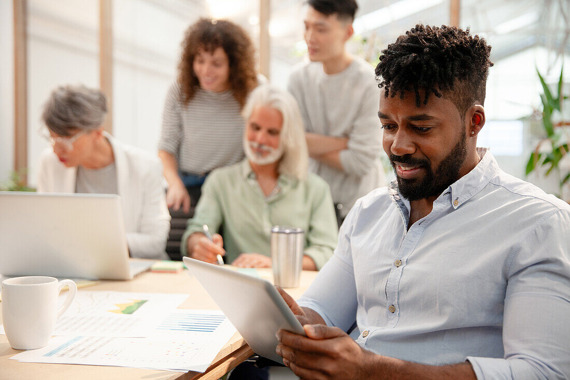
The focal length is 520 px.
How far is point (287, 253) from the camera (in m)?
1.520
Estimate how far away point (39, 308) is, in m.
0.992
